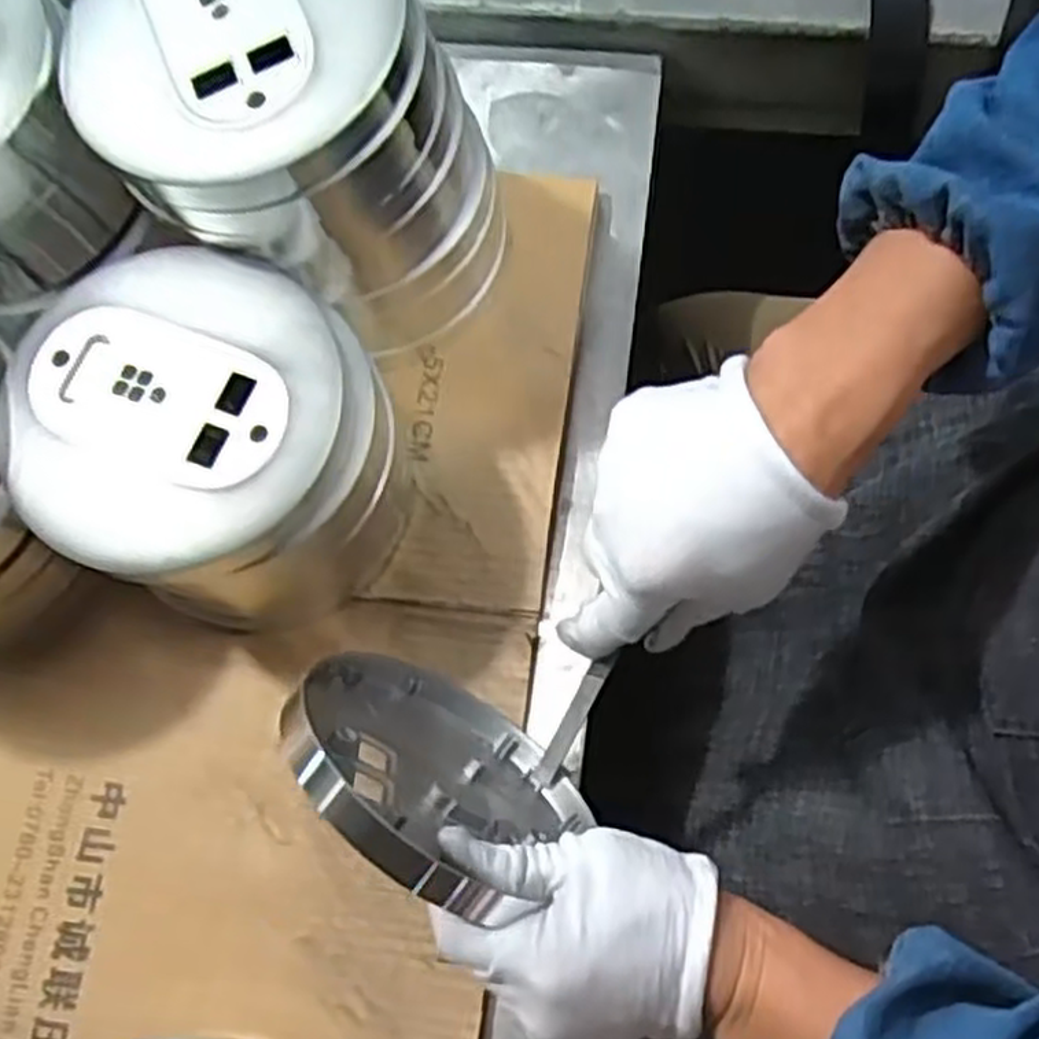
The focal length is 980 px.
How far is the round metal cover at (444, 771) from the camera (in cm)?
38.7
